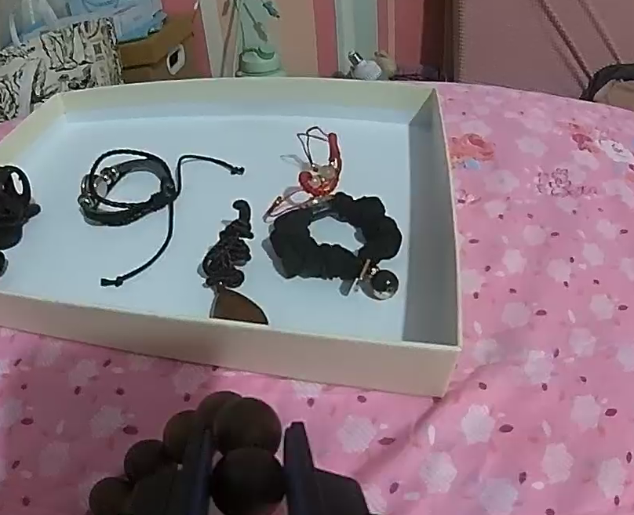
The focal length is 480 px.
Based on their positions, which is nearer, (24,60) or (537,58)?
(24,60)

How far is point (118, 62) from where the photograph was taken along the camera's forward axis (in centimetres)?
70.9

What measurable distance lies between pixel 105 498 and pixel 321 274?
147mm

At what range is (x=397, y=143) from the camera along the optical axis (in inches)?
13.43

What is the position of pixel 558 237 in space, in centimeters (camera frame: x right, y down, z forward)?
(14.2, -1.5, 25.8)

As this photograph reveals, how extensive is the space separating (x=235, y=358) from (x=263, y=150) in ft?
0.602

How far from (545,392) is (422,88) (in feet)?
0.777

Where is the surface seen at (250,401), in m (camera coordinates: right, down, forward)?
(-0.017, 0.038, 0.124)

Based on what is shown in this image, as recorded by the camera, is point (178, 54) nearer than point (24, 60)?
No

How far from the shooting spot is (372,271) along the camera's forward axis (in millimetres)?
235

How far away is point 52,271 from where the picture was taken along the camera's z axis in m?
0.251

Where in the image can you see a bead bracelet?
(236, 471)

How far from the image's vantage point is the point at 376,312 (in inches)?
8.88

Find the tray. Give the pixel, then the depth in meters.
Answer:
[165, 318], 0.184 meters

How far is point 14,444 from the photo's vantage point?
6.65 inches

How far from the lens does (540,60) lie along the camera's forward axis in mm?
857

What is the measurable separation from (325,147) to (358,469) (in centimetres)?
22.9

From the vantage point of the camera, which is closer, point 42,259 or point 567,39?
point 42,259

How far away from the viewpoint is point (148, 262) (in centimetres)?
25.0
